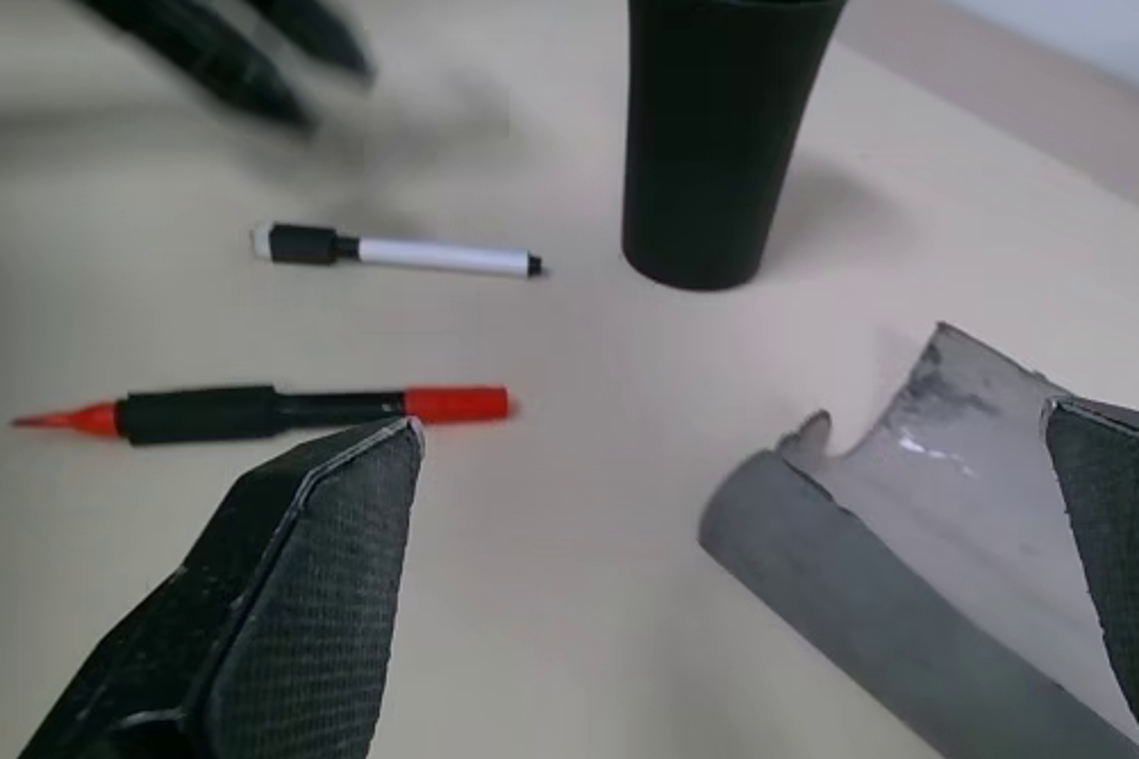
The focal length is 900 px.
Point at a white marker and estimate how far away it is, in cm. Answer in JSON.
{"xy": [283, 244], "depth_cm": 32.8}
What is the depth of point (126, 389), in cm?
27.5
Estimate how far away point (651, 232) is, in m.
0.34
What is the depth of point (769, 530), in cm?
22.5
